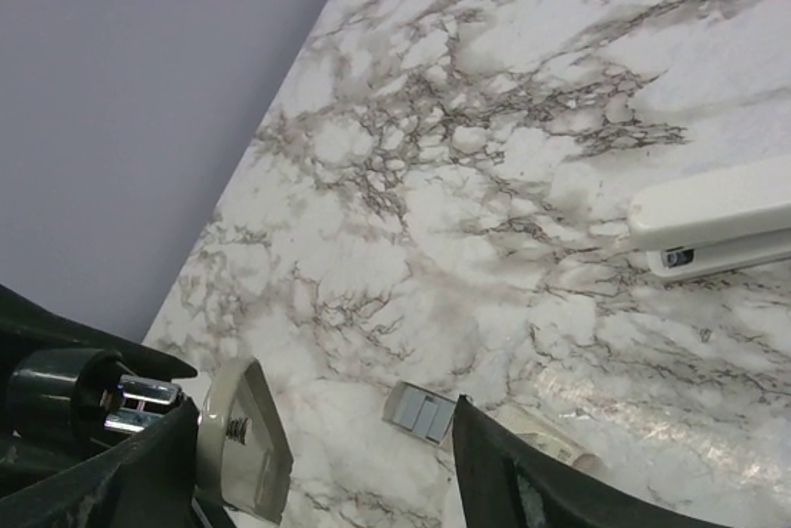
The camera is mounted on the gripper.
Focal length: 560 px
**Determine the axial distance between the fingertips and the stapler at pixel 734,218. Roughly is fine.**
11 centimetres

**In which direction and by how much should the end effector translate sideways to align with the stapler at pixel 734,218? Roughly is fine.**
right by 17 centimetres

